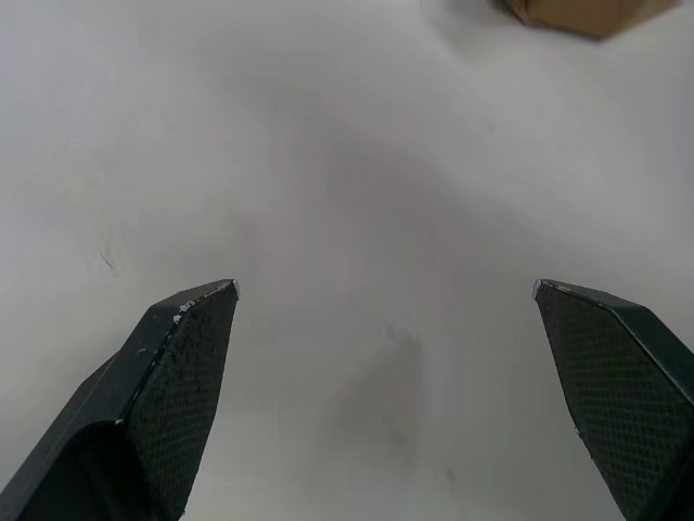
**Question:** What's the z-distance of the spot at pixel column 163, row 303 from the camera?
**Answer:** 0.079 meters

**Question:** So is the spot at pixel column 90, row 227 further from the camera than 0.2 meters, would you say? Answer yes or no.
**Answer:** no

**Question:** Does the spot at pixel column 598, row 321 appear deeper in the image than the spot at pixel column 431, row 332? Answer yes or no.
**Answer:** no

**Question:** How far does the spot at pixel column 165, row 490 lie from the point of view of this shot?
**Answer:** 0.067 meters

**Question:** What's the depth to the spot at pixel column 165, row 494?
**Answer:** 0.067 meters

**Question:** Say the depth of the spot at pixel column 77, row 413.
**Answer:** 0.058 meters

